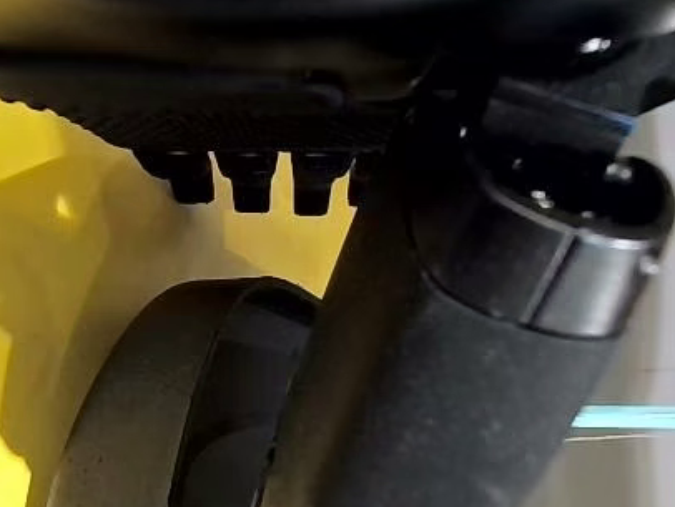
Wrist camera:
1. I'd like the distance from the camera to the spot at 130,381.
129 mm
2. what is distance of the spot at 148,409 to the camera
122 mm
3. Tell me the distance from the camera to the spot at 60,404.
129 mm
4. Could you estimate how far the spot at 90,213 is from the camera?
137 mm
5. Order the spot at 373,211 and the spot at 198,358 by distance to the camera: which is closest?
the spot at 373,211
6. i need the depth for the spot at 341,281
64 mm
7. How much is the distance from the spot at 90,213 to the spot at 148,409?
57 mm
